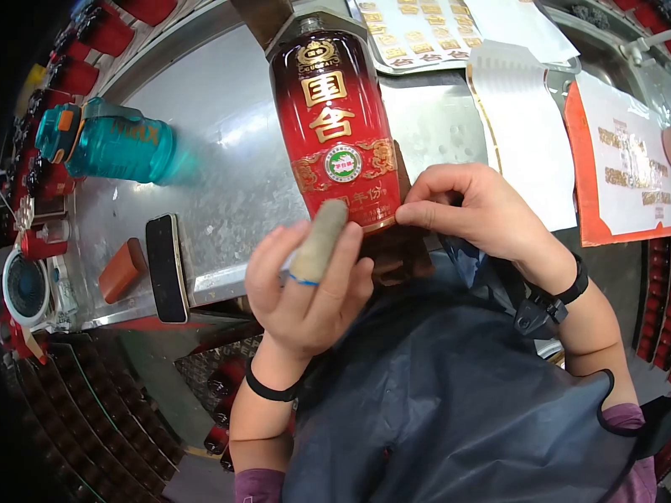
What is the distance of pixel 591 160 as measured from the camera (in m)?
0.216

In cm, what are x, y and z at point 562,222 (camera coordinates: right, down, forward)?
(28.5, -3.9, 23.3)

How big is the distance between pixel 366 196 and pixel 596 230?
355 millimetres

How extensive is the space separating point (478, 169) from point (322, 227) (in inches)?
4.86

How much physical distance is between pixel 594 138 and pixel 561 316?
0.981 feet

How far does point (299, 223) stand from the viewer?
6.77 inches

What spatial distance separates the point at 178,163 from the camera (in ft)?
1.031

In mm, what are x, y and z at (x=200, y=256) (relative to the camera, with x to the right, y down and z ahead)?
(-187, 6, 321)

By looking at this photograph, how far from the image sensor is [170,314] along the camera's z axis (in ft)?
1.042

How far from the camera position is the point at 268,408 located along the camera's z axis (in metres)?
0.262

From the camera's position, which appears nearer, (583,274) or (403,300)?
(583,274)

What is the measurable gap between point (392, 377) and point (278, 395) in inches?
5.37

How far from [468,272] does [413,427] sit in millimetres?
138

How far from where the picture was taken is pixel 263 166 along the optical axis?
29.3 cm

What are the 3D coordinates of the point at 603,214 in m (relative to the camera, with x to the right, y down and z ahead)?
(0.396, -0.059, 0.225)

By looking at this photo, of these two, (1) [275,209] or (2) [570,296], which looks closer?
(2) [570,296]

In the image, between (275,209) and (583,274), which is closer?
(583,274)

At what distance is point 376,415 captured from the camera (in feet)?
0.595

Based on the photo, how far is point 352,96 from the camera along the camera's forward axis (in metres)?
0.150

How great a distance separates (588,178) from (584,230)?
7.9cm

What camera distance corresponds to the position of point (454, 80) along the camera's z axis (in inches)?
9.74
